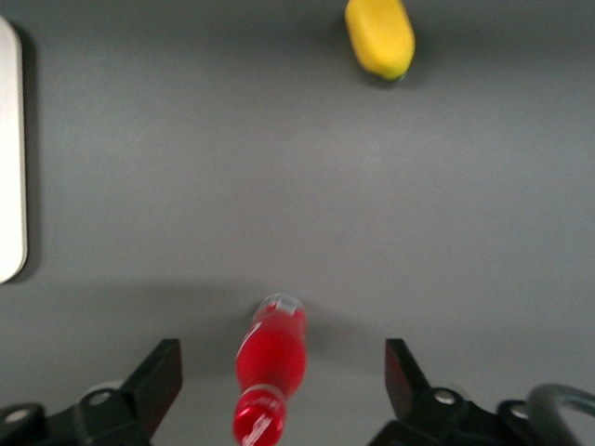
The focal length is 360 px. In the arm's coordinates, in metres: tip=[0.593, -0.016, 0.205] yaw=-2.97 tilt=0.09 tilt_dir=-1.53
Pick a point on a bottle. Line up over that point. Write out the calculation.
Bottle: pixel (271, 353)
Spot straight below the gripper: (291, 267)
Offset right in the image: about -0.011 m
Offset up in the image: about -0.038 m
Image right, in the arm's axes = (cos(yaw), sin(yaw)) = (cos(-2.97), sin(-2.97)) = (-0.985, -0.171)
Image up, in the arm's axes = (-sin(yaw), cos(yaw)) = (0.171, -0.985)
Move = offset right * image right + offset up * image up = -0.011 * (-0.985, -0.171) + (-0.038) * (0.171, -0.985) = (0.004, 0.039) m
Goal = tip + move = (0.593, -0.016) + (0.004, 0.039) = (0.597, 0.023) m
Length of the move = sqrt(0.004^2 + 0.039^2) = 0.039 m
Lined up before moving (within 0.02 m)? 0.039 >= 0.02, so no
